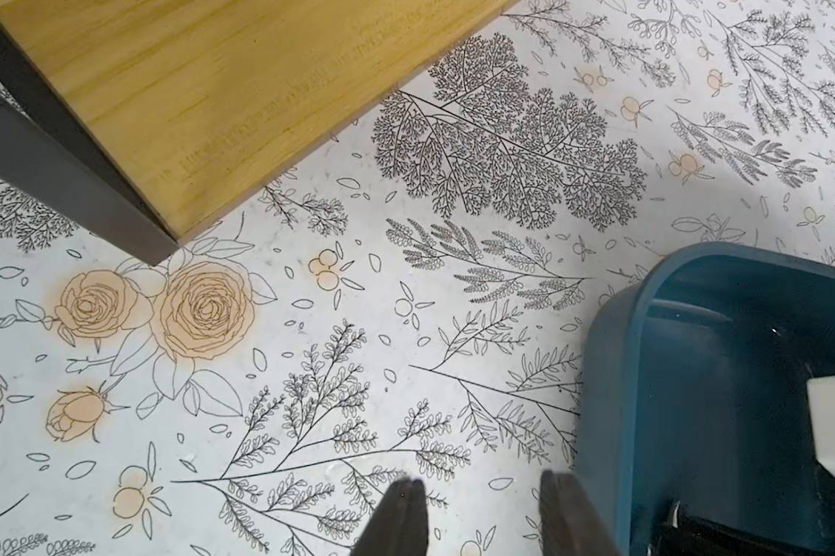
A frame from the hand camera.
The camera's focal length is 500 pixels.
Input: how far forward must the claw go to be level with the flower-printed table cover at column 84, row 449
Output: roughly 7.0 cm
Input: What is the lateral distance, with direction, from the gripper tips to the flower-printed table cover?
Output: left: 14.9 cm
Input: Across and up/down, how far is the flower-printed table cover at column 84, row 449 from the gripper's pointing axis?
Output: left: 14.9 cm, down: 7.4 cm
